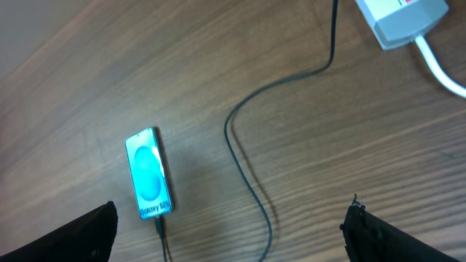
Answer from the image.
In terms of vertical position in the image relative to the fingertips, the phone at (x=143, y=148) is further up.
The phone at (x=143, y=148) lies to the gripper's left.
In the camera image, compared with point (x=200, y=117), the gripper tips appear lower.
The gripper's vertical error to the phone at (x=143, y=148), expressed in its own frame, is 12 centimetres down.
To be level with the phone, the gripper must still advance 28 centimetres.
